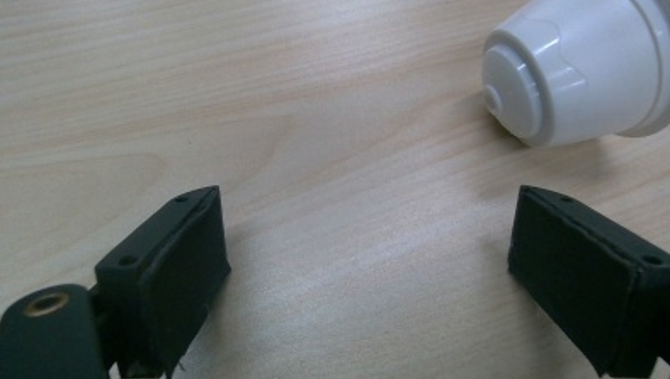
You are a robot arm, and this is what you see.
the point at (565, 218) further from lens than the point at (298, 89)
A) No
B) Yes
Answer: A
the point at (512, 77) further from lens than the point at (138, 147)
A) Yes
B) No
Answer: B
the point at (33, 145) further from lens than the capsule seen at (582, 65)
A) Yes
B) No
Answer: A
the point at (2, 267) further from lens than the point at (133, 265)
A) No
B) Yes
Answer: B
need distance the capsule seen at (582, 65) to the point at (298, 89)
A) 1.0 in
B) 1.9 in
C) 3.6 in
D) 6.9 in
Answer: C
